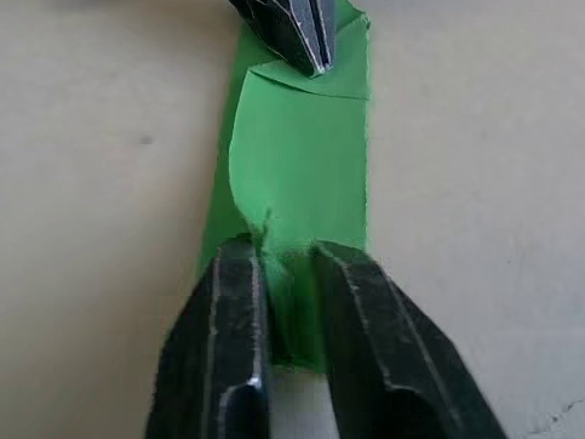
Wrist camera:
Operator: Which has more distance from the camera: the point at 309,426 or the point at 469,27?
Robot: The point at 469,27
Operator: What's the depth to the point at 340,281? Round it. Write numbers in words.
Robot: Eight centimetres
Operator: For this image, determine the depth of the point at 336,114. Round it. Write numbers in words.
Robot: Thirteen centimetres
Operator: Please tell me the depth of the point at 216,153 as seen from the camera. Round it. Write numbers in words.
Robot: Thirteen centimetres
